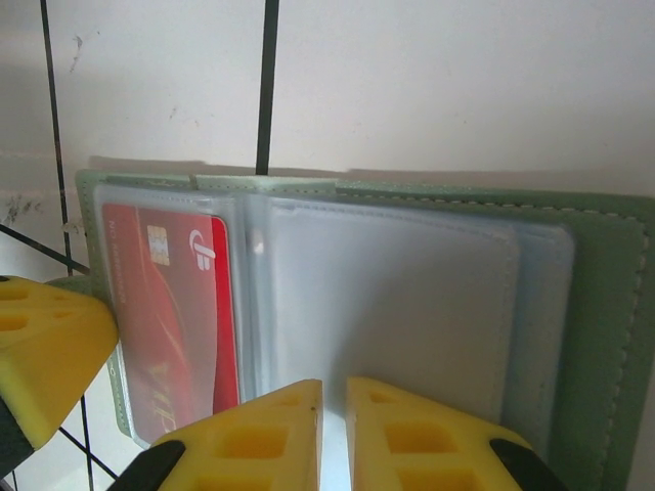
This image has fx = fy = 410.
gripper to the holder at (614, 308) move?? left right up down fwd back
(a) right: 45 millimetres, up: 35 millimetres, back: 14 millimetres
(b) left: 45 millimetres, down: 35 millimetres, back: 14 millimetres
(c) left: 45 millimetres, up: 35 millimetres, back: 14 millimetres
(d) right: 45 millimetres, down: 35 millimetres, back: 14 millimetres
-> a
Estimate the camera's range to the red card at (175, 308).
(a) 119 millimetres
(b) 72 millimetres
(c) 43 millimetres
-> a
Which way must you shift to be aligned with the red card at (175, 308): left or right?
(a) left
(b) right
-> a
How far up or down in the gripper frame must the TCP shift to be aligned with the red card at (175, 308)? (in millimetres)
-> up: 4 millimetres
